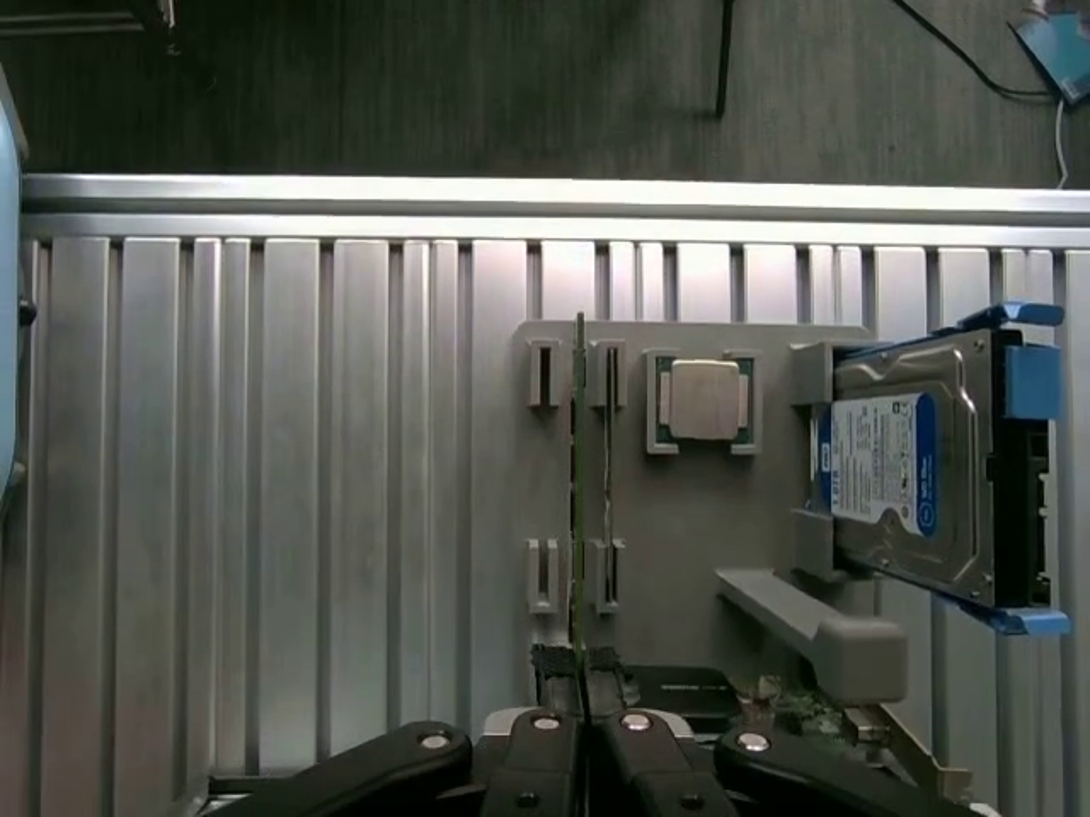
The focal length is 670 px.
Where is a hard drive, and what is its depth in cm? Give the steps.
Position in the image: (929, 467)
Endpoints: (929, 337), (929, 588)
Span in the image = 588 - 337 = 251 px
Actual span ≈ 10.2 cm
Distance = focal length * actual span / span in the image = 670 * 10.2 / 251 = 27.2 cm
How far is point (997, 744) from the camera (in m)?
0.395
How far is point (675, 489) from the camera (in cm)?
38.1
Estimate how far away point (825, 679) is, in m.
0.252
